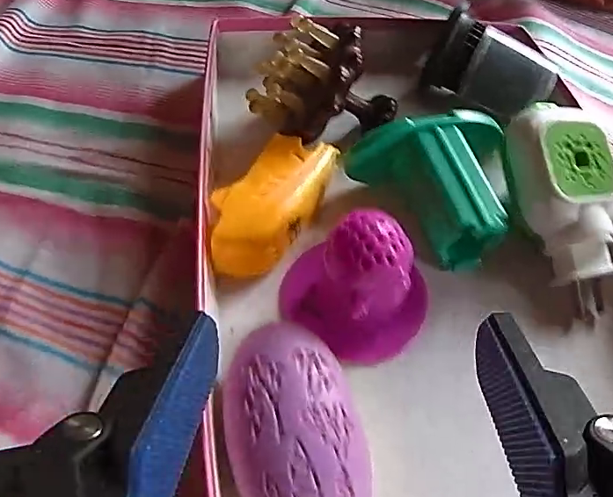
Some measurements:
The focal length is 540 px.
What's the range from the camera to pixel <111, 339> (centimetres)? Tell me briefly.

Somewhere near 20.2cm.

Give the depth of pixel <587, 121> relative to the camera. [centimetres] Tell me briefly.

Somewhere near 20.9cm.

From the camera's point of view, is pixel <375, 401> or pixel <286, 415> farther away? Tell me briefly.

Pixel <375, 401> is more distant.

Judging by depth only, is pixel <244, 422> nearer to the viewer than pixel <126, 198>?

Yes.

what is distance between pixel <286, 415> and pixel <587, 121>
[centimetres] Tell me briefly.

Close to 17.4cm.

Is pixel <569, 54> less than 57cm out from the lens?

Yes.

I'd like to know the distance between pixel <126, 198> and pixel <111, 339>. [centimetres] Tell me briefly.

Just about 7.2cm.

